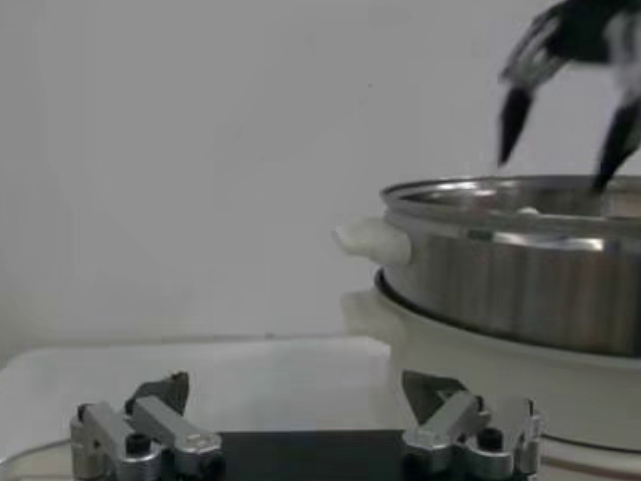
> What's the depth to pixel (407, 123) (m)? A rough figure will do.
0.67 m
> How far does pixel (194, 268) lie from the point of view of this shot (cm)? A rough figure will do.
66 cm
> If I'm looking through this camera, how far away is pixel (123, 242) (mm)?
646 mm
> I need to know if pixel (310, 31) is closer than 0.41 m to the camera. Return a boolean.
False
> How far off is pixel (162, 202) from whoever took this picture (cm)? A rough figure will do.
64 cm
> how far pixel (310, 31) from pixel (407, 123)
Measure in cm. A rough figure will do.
16 cm
